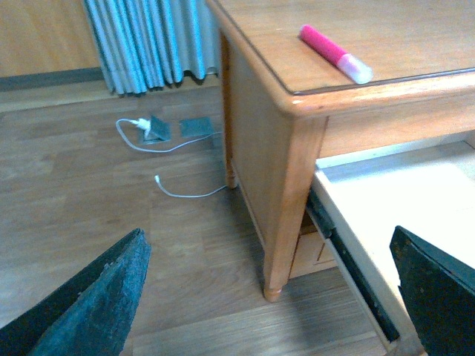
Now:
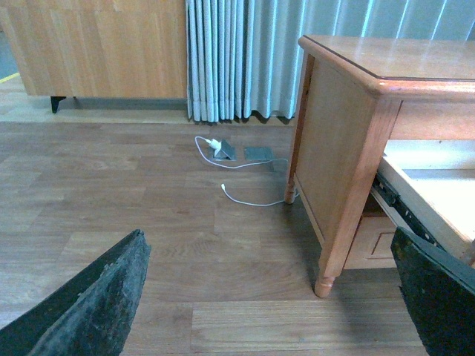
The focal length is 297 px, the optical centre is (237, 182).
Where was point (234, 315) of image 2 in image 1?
[179, 343]
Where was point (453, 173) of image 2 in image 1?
[401, 158]
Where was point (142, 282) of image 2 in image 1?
on the gripper
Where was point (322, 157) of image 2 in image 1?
[251, 157]
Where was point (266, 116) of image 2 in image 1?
[200, 76]
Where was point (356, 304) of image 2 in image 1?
[309, 302]
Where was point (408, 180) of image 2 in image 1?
[343, 211]
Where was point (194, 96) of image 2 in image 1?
[109, 66]
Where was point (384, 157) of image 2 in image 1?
[317, 173]
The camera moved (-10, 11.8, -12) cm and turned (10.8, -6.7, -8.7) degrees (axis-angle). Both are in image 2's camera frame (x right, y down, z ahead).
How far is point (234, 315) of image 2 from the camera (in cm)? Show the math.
Match in image 1: (179, 343)
Lens distortion: small
Without the rotation = (179, 343) rotated by (-10.8, 6.7, 8.7) degrees = (179, 410)
Parallax in y = 410 - 315 = 95 px
Pixels from centre = 410 - 182 = 228 px
Depth = (focal length * move down - pixels from centre * move ahead) / parallax = (297 * 11.8 - 228 * (-12)) / 95 = (3504.6 - (-2736)) / 95 = 6240.6 / 95 = 65.7 cm
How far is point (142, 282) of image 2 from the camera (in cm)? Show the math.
Match in image 1: it moves with the camera, so can't triangulate
Estimated depth ~ 9.9 cm
